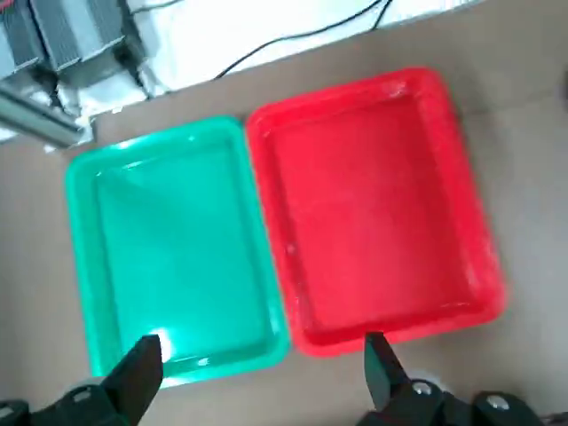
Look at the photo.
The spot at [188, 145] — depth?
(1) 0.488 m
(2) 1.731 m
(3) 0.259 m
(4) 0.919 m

1

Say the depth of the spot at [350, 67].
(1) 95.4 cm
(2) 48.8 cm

2

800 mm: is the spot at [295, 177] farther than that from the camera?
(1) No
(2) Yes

1

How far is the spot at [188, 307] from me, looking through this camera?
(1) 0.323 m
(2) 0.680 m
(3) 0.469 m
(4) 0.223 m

3

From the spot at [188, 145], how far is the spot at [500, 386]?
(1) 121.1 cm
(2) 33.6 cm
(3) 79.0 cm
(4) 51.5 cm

4

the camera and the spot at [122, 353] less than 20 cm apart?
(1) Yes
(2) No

2

